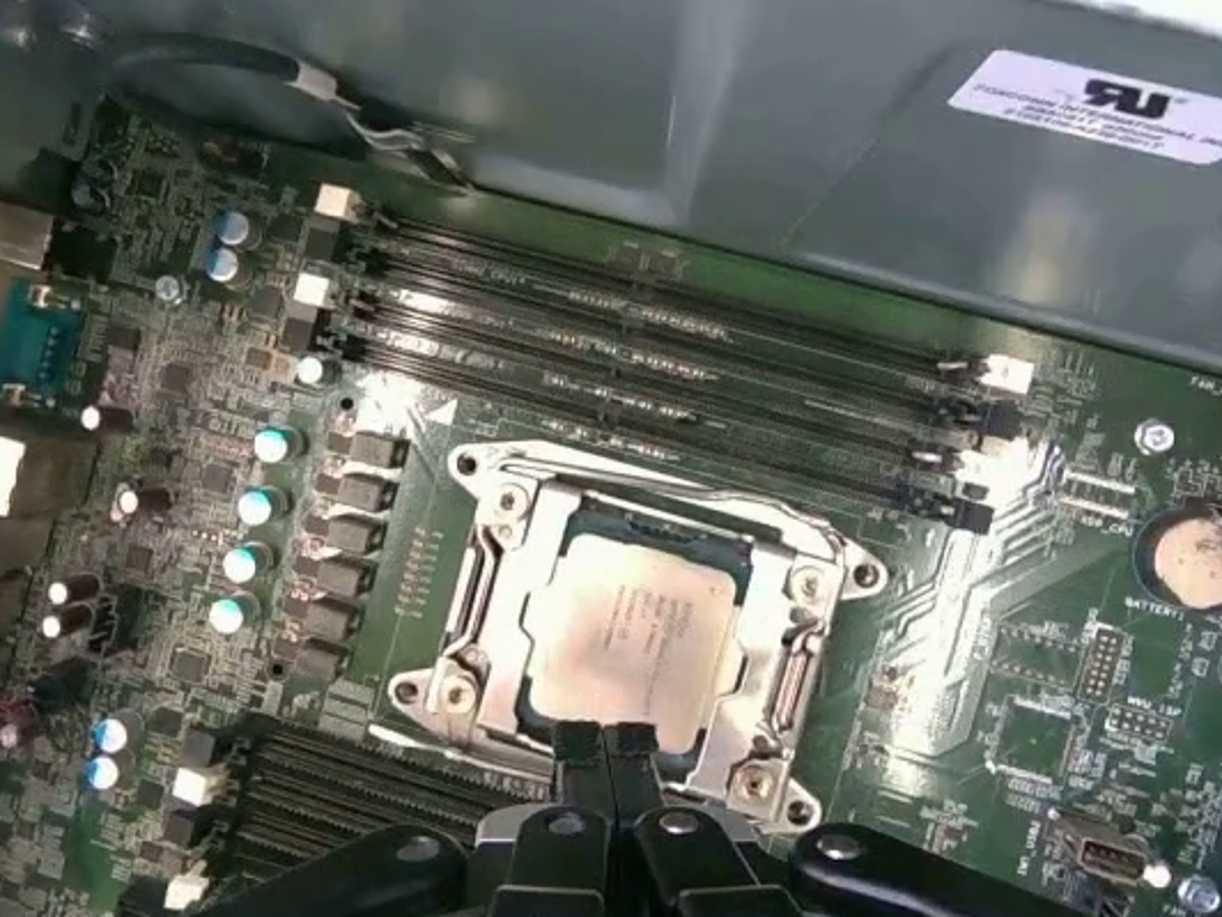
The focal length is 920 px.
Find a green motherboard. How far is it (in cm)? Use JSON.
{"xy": [1050, 688], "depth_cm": 20.2}
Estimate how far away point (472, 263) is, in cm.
21.3
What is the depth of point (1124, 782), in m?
0.200
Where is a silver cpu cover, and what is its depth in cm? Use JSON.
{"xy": [628, 594], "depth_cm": 20.3}
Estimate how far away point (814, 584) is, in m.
0.201
